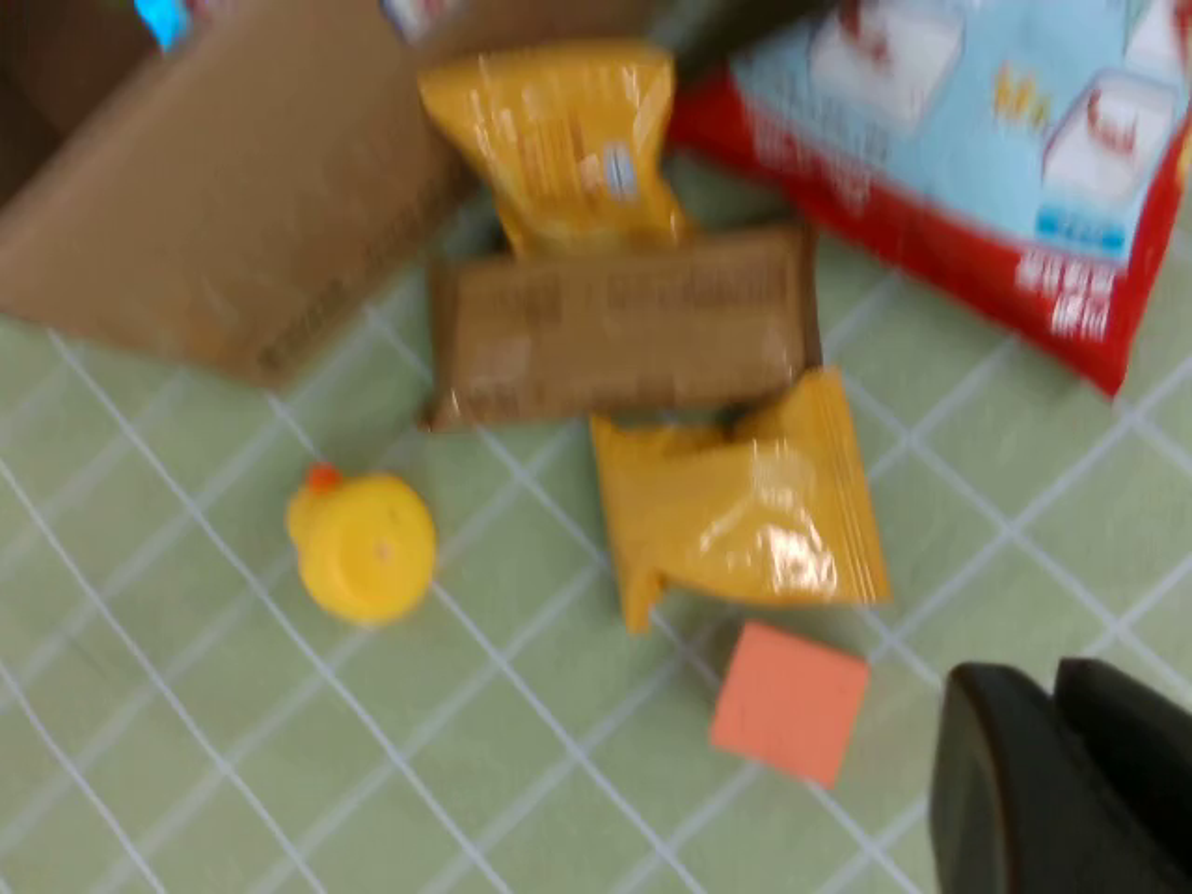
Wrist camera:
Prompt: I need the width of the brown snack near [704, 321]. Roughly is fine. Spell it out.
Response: Forty-seven millimetres

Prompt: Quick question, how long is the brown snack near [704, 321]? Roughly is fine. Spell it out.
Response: One hundred nineteen millimetres

